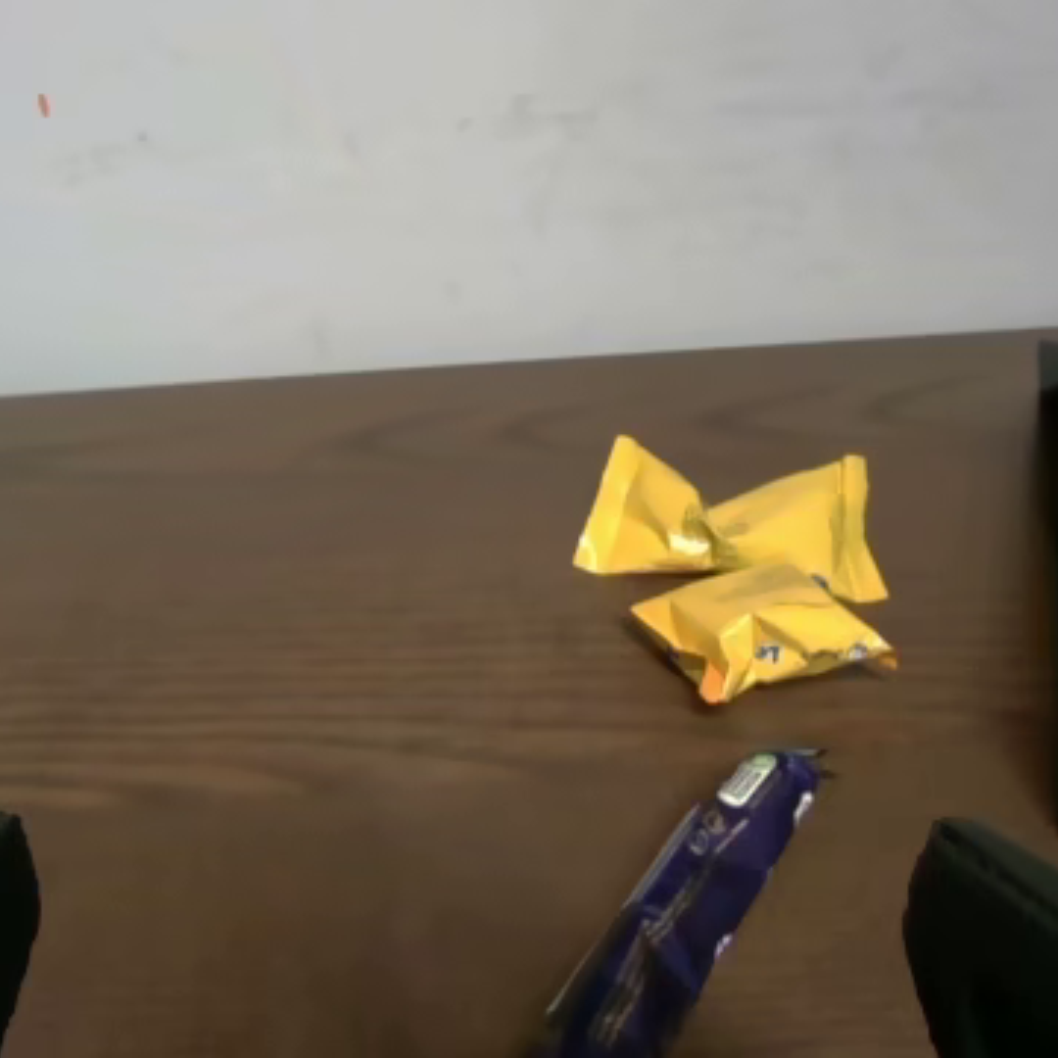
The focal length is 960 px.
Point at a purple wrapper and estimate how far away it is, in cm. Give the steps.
Pixel: (695, 900)
Edges: (641, 881), (730, 944)
Size in pixels = √((730 − 641)² + (944 − 881)²) = 109 px
True size ≈ 2.8 cm
Depth = focal length × true size ÷ size in pixels = 960 × 2.8 ÷ 109 = 24.7 cm
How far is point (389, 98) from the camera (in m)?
0.530
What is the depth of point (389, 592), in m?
0.405
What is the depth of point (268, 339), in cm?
60.1
